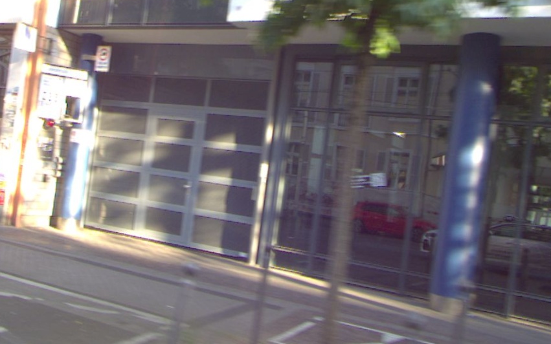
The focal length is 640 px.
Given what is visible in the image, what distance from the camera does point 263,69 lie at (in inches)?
426

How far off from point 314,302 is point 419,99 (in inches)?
132

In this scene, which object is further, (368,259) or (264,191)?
(264,191)

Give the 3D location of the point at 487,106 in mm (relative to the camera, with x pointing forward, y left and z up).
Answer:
(8832, -2706, 820)

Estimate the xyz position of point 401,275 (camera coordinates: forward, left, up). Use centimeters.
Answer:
(960, -177, -144)

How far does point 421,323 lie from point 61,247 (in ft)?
17.9

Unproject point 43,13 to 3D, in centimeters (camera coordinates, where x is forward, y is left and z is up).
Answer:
(1103, 419, 275)

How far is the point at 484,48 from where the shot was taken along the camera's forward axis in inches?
347

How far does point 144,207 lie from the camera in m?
11.7

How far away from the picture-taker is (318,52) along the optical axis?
1036 centimetres

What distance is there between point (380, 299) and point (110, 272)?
375cm

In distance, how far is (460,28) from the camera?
4142 millimetres

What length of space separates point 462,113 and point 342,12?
533 centimetres

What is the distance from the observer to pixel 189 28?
399 inches

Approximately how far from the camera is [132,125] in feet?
45.1

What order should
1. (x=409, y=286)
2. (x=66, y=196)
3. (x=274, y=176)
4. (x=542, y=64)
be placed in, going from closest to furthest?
1. (x=542, y=64)
2. (x=409, y=286)
3. (x=274, y=176)
4. (x=66, y=196)

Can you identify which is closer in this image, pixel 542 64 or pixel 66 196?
pixel 542 64

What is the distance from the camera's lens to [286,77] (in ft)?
34.7

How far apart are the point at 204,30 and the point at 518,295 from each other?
5.84 metres

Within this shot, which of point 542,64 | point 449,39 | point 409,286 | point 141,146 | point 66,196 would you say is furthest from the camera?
point 141,146

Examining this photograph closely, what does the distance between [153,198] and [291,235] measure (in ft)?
9.06

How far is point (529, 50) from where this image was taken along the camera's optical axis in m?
9.25
